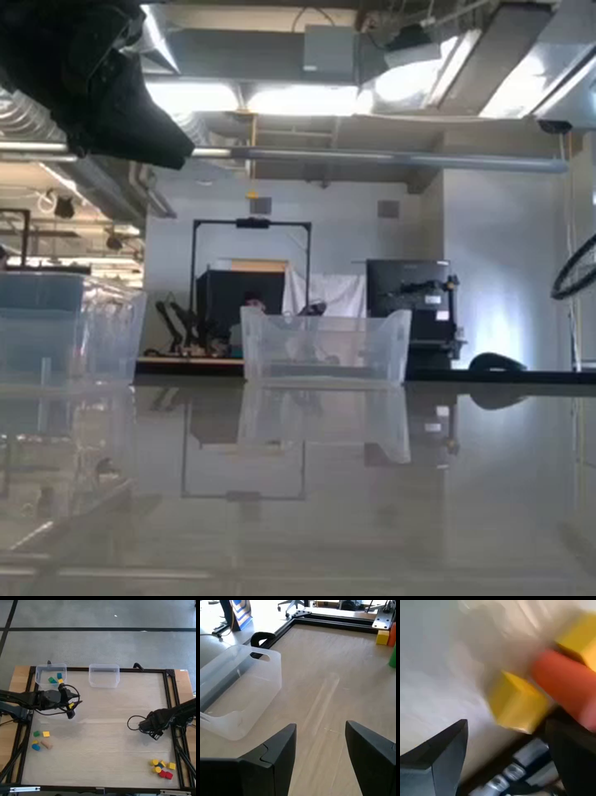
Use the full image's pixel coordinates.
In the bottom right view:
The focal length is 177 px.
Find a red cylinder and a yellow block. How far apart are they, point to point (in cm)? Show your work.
Red cylinder: at (577, 689), depth ~ 10.8 cm
Yellow block: at (517, 703), depth ~ 12.3 cm
Gap in the image plane ~ 3.6 cm
Depth gap = 12.3 - 10.8 = 1.5 cm
Total distance = sqrt(gap in the image plane**2 + depth gap**2) = sqrt(3.6**2 + 1.5**2) = 3.9 cm
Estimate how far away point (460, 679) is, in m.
0.13
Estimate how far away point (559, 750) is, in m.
0.09
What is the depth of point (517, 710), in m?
0.13
